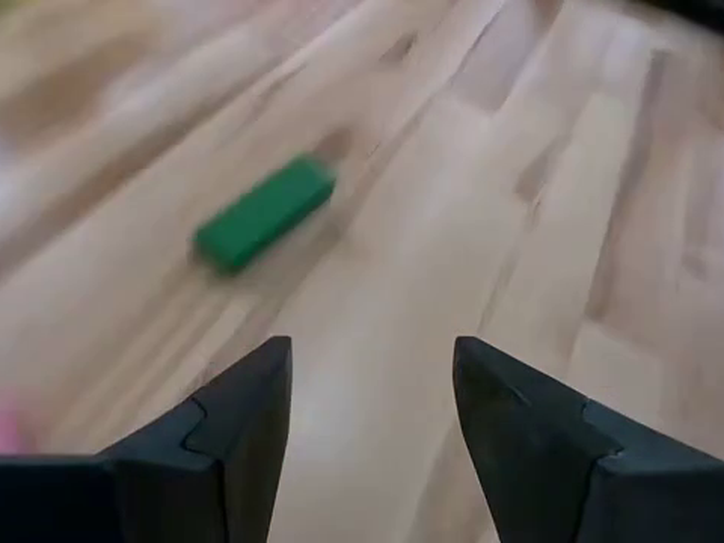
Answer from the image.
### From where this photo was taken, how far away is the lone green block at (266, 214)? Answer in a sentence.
The lone green block at (266, 214) lies at roughly 22.1 centimetres from the camera.

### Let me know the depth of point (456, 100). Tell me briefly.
Point (456, 100) is at a depth of 32.9 centimetres.

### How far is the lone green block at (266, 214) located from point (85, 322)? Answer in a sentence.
The direct distance between the lone green block at (266, 214) and point (85, 322) works out to 8.7 centimetres.

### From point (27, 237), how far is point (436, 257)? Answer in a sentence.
A straight line from point (27, 237) to point (436, 257) would be 18.8 centimetres long.

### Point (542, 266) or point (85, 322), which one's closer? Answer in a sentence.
Of point (85, 322) and point (542, 266), the camera is closer to point (85, 322).

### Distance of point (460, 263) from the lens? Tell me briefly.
The camera is separated from point (460, 263) by 25.1 centimetres.

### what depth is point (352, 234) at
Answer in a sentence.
In this image, the depth of point (352, 234) is roughly 24.4 centimetres.

